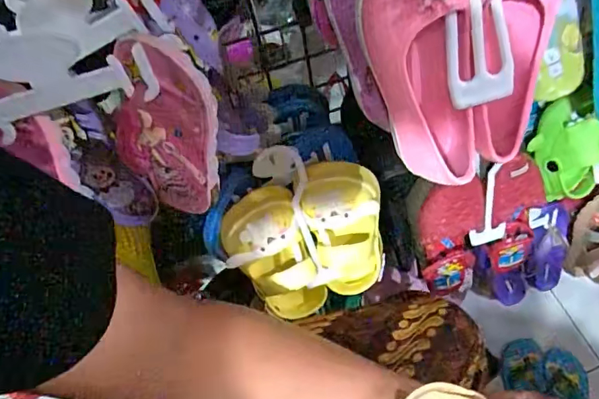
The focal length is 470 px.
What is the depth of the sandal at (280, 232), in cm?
47.0
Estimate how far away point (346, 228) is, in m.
0.451
